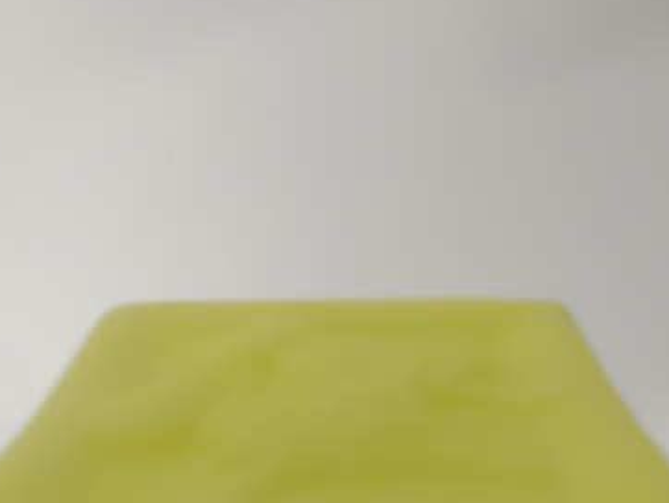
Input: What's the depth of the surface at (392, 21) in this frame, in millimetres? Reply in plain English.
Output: The distance between the lens and the surface at (392, 21) is 257mm.
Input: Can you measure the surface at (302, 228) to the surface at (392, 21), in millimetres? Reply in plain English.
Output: The real-world distance between the surface at (302, 228) and the surface at (392, 21) is approximately 63mm.
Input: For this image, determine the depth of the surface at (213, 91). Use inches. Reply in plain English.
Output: The z-distance from the camera to the surface at (213, 91) is 10.3in.
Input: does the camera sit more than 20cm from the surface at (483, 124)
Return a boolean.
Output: true
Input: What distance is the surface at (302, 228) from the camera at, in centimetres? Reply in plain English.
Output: In camera coordinates, the surface at (302, 228) has a depth of 27.2cm.
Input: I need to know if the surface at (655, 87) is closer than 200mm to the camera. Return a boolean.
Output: false
